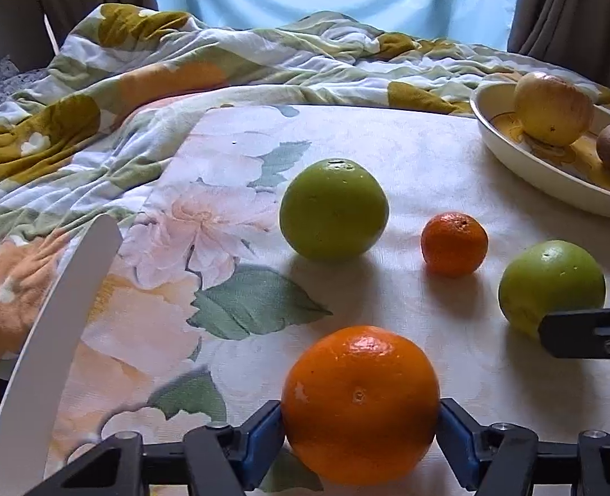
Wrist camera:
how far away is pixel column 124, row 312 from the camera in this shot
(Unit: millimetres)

201 mm

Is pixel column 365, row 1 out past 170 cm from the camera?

No

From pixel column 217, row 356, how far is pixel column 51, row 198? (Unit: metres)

0.616 m

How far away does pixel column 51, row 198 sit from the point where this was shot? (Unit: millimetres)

629 mm

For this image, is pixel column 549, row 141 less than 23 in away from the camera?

Yes

